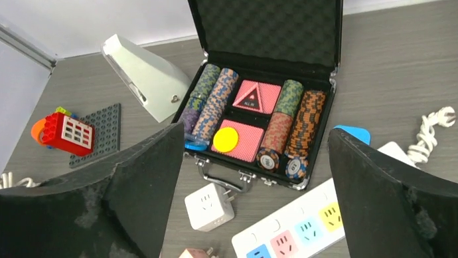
Work out how long the metronome located at <147, 75> is. Round it. Use a full sentence.
Based on the photo, the length of the metronome located at <147, 75> is estimated at 8 inches.
Determine whether the metronome located at <147, 75> is wider than 2 inches.
yes
